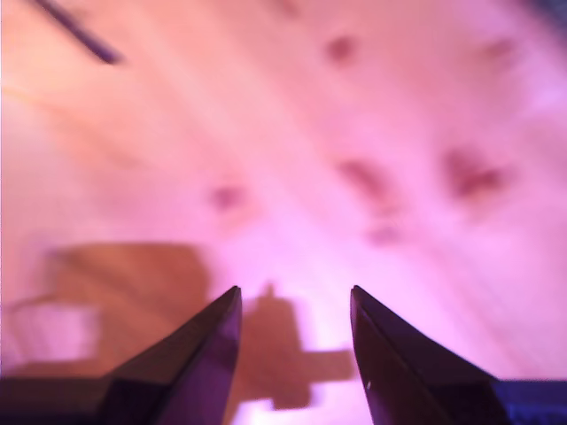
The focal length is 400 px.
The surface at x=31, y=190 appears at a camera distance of 228 millimetres.
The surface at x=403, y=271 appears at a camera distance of 262 millimetres.
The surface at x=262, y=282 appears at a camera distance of 241 millimetres.
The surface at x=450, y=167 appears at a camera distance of 297 millimetres.
